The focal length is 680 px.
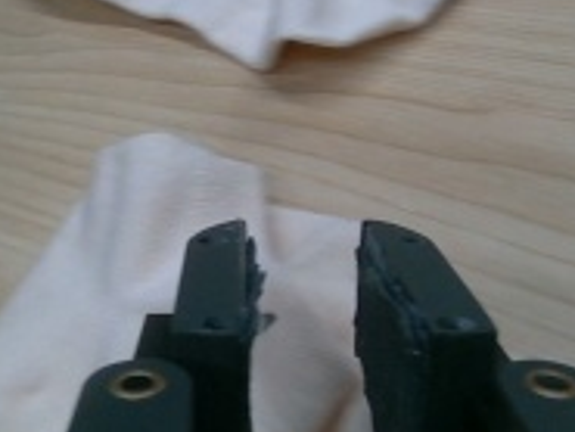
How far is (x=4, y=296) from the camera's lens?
16.9 cm

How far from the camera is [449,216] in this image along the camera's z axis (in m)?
0.153

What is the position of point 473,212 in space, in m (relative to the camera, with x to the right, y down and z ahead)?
(0.041, -0.001, 0.152)

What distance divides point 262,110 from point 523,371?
0.130m

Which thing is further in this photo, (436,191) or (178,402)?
(436,191)

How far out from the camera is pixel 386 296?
3.07 inches

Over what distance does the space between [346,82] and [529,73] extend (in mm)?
46

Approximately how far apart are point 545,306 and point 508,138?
45 mm

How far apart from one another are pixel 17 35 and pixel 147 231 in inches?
5.42

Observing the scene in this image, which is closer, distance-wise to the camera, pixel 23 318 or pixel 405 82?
pixel 23 318

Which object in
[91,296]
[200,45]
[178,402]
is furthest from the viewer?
[200,45]

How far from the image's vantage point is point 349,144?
0.567 ft

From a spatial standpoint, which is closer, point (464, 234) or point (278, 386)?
point (278, 386)

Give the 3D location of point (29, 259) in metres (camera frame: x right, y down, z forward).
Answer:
(-0.068, 0.012, 0.175)

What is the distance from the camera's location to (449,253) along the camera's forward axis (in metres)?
0.148

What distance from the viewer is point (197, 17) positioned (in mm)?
213

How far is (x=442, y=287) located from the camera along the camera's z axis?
75 mm

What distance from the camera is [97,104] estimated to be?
0.680ft

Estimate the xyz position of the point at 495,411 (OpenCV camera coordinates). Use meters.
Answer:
(0.021, 0.020, 0.068)

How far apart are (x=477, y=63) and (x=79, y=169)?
112 millimetres

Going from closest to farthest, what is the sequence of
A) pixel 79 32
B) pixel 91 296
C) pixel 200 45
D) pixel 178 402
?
1. pixel 178 402
2. pixel 91 296
3. pixel 200 45
4. pixel 79 32

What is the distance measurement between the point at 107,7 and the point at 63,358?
142 millimetres

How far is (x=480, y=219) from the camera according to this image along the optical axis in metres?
0.151
